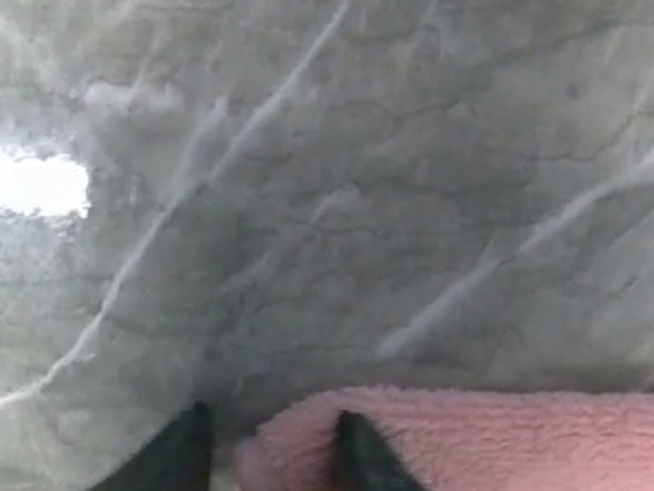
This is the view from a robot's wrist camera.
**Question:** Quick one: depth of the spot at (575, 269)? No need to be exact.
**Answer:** approx. 14 centimeters

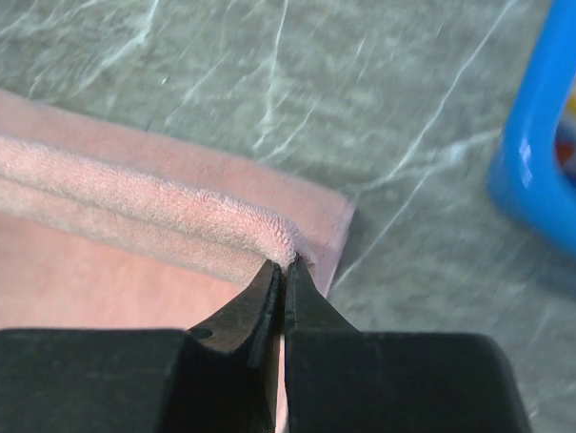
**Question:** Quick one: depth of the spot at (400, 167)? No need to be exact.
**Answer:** approx. 27 centimeters

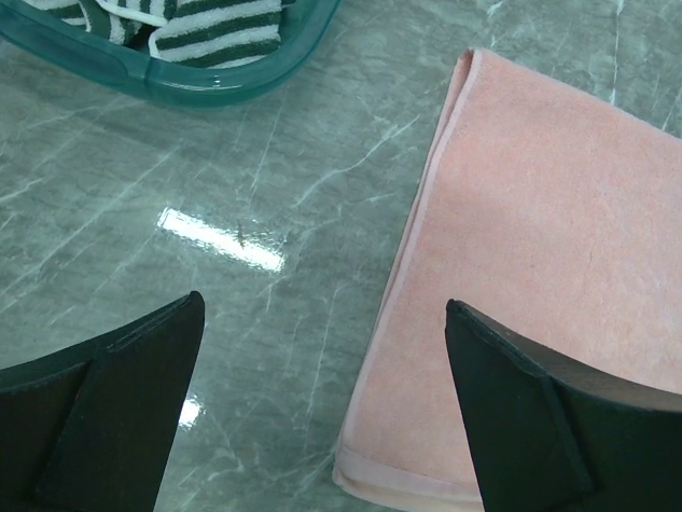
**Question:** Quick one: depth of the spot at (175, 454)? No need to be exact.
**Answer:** approx. 28 centimeters

